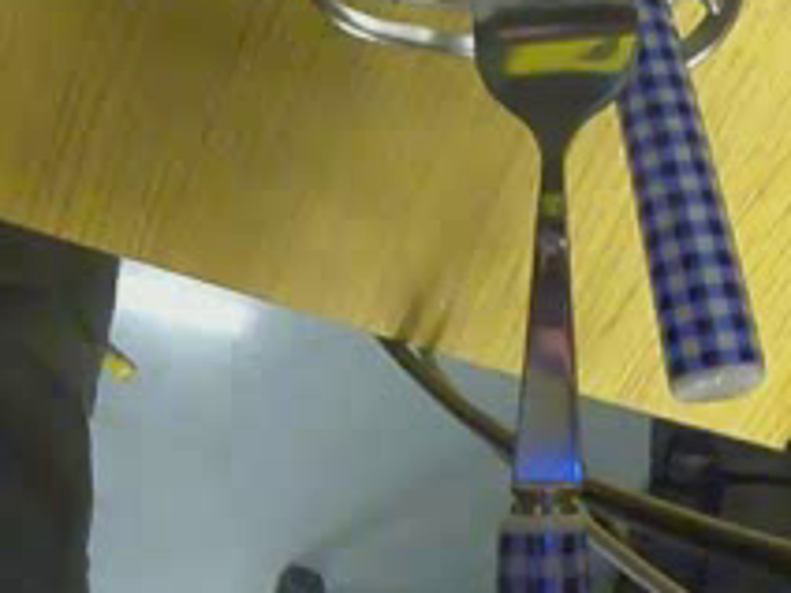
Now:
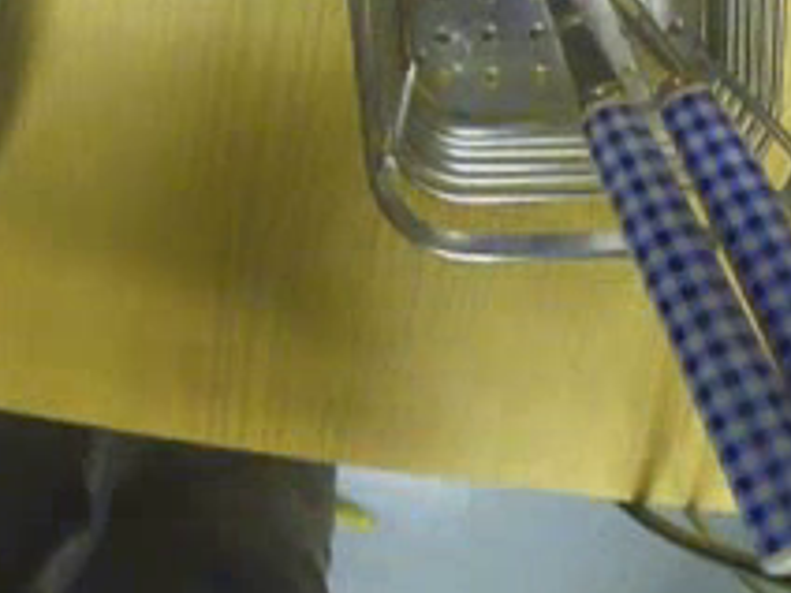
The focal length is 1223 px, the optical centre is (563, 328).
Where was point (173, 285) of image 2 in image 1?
[25, 56]
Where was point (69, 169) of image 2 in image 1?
out of view
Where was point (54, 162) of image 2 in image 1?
out of view
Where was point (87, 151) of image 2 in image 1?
out of view
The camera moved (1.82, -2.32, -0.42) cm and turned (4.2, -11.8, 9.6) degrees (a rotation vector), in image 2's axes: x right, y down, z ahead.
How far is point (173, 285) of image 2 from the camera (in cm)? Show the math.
Match in image 1: (25, 56)
Lens distortion: too large to triangulate
Depth ≈ 31.8 cm
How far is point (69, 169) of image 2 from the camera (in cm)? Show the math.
Match in image 1: out of view, so can't triangulate
Depth ≈ 30.0 cm
